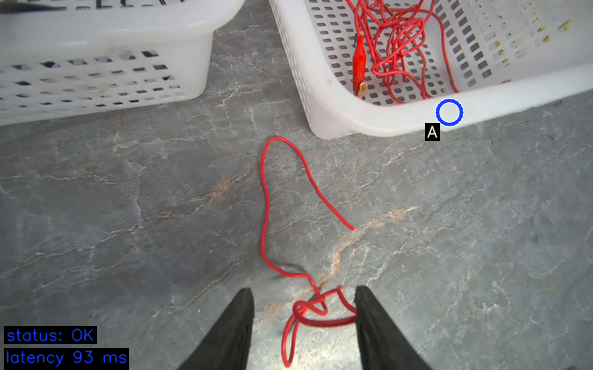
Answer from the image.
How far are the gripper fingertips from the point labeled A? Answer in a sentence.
The separation between the fingertips and the point labeled A measures 0.11 m.

